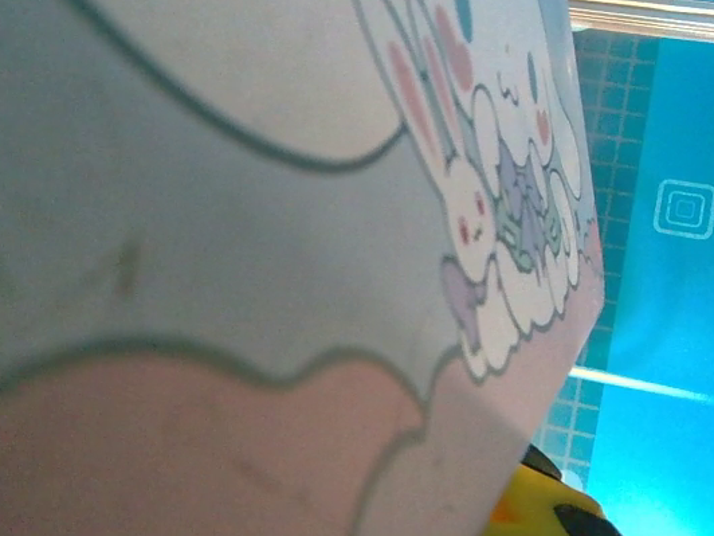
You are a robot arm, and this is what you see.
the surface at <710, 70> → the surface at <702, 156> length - 4.7 in.
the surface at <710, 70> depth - 28.1 in.
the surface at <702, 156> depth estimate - 27.9 in.
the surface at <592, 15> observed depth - 28.1 in.
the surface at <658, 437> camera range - 27.5 in.
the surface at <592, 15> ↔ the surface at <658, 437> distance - 22.6 in.
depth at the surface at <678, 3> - 26.9 in.
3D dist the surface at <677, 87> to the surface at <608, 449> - 19.6 in.
